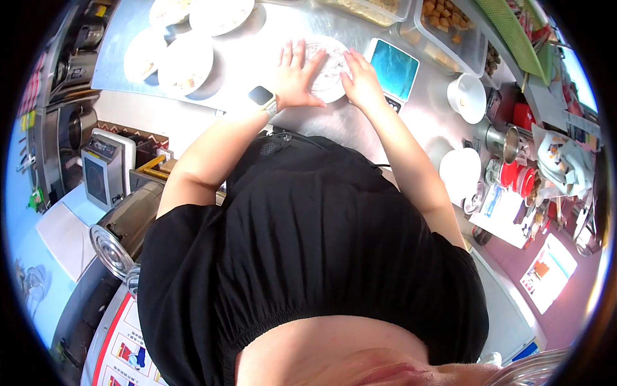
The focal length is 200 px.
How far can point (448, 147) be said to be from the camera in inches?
21.60

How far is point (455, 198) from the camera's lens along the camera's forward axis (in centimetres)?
65.2

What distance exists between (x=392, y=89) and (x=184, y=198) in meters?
0.519

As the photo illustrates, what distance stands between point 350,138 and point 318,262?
1.413 feet

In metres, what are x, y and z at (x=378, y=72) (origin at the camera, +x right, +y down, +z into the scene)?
(0.181, -0.310, 0.406)

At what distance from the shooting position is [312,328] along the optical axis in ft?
0.455

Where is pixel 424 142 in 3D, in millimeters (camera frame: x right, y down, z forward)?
(399, -178, 567)

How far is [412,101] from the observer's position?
532 millimetres

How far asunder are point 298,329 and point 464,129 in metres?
0.793

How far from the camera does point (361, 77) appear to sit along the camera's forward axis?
33.1 cm

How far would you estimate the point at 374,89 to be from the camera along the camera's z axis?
0.331 meters

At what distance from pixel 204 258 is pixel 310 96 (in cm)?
36.7

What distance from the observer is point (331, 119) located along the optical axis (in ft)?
1.656

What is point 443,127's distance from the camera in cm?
53.5

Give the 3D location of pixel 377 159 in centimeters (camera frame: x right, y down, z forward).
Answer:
(19.9, -9.9, 52.9)

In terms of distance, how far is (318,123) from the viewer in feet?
1.659
